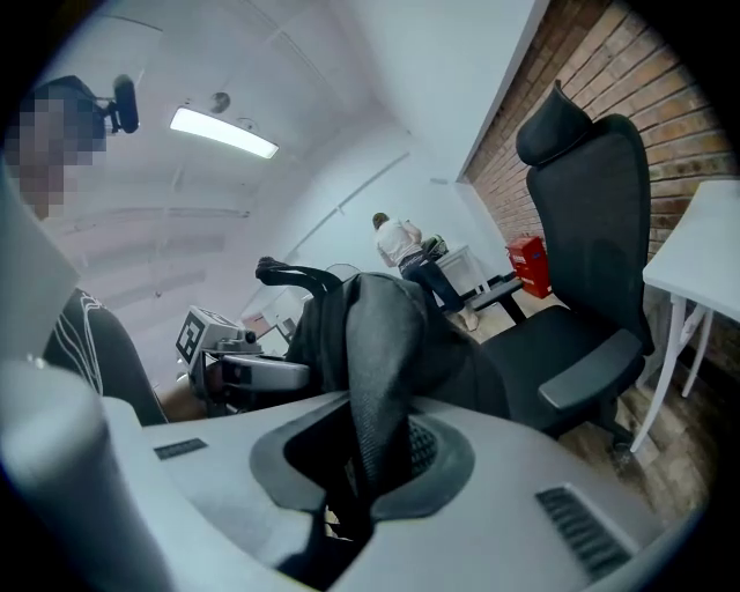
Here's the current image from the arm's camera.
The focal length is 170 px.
Question: i need the depth for point [467, 254]
No need to be exact.
Answer: 1.7 m

Question: What's the as-the-crow-flies distance from point [438, 227] to point [272, 209]? No need to be exact.
Answer: 2.8 m

Question: Estimate how far point [382, 172] lies from point [259, 204] in the physical scene. No need to be exact.
Answer: 2.3 m

Question: How far apart, point to point, are point [472, 185] and point [467, 254]? No need to be exact.
Answer: 0.9 m

Question: How far back from the lens is point [382, 172]? No need to be exact.
Answer: 2.1 m

Question: Is point [438, 227] less than 1.1 m out from the lens?
Answer: Nope

Question: Point [227, 293] is how far from the camera? No need to be exact.
Answer: 3.6 m

Question: Which of point [472, 185] and point [272, 209] is at the greater distance from the camera?
Answer: Point [272, 209]

